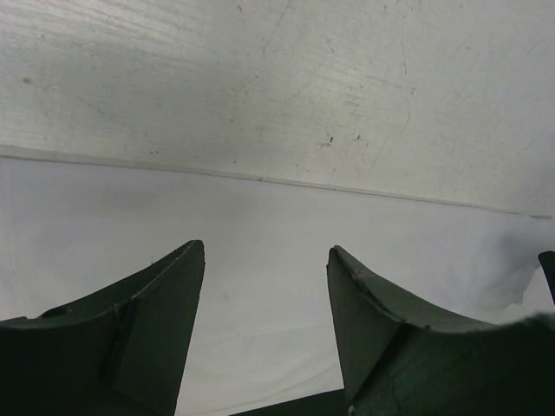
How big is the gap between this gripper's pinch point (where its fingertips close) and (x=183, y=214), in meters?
0.090

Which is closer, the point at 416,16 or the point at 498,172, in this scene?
the point at 416,16

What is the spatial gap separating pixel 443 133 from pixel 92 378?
30.8cm

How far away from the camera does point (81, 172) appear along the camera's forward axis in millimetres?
185

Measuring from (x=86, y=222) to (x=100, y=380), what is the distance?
0.154 metres

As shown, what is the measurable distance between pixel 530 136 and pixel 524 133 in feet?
0.042

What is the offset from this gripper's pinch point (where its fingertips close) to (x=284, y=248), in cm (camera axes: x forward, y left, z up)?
(11.6, -1.1, -1.1)

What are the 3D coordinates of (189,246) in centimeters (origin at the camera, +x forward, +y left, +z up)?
(13.5, 3.4, -1.4)

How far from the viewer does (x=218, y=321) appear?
0.874 ft

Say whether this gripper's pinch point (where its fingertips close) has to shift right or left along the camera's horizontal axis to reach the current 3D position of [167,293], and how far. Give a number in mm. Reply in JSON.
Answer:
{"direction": "left", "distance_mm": 27}

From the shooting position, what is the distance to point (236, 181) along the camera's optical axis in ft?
0.741

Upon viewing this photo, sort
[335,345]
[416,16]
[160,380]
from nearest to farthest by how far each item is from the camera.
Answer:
[160,380] < [416,16] < [335,345]

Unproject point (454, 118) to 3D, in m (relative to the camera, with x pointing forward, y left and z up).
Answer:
(0.291, -0.154, 0.081)

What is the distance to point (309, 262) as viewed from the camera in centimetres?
28.3

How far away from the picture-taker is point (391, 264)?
0.332 metres

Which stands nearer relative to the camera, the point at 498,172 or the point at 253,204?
the point at 253,204

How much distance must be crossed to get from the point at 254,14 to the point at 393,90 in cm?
11.8

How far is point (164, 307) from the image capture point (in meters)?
0.100

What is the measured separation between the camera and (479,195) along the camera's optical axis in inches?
13.79

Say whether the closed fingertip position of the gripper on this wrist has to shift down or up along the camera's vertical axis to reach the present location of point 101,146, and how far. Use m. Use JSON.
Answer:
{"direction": "up", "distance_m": 0.053}

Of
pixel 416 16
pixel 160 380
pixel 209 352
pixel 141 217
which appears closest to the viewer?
pixel 160 380

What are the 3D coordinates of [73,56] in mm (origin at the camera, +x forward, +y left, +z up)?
(164, 98, 75)

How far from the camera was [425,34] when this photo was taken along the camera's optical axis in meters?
0.244

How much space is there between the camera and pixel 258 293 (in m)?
0.273

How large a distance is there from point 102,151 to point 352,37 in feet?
0.557

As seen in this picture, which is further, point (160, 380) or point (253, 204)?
point (253, 204)

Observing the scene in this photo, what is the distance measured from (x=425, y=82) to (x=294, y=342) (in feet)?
0.815
